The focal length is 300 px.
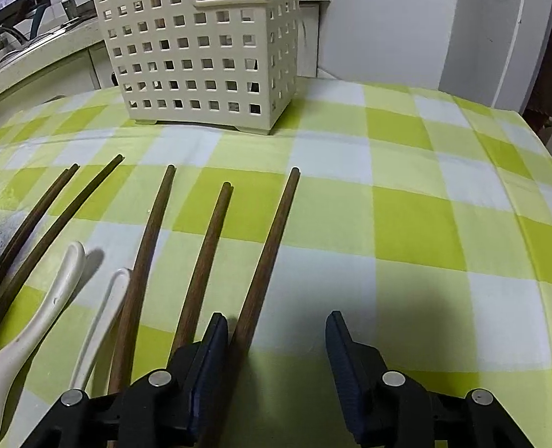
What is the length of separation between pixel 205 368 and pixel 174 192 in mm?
132

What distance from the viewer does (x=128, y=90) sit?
225mm

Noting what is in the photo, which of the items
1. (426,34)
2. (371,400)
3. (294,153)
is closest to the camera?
(371,400)

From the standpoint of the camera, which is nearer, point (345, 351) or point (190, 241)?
point (345, 351)

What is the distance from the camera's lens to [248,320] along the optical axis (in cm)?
13.0

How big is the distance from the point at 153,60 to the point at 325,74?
50.0cm

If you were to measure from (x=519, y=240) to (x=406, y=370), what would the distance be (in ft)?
0.42

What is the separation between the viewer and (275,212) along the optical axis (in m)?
0.17

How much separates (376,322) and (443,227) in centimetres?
8.0

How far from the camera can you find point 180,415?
0.06 metres

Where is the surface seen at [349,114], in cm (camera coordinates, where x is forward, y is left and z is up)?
(24.9, -6.4, 9.7)

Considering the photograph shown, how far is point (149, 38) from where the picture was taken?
0.589 ft

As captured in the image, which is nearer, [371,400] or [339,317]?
[371,400]

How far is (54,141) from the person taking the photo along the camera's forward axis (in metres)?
0.26

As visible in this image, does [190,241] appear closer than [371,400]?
No

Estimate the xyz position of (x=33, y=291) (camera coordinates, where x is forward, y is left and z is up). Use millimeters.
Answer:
(139, 151, -38)

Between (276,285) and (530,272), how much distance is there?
163 mm

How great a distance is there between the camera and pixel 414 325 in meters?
0.12

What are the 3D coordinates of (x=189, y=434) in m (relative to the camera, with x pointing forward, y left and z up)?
(0.054, 0.020, -0.048)

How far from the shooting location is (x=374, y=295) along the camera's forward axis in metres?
0.14

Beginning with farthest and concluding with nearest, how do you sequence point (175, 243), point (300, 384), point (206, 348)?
point (175, 243) → point (300, 384) → point (206, 348)

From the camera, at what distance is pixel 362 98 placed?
27.2 cm

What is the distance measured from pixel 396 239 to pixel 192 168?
0.462 feet
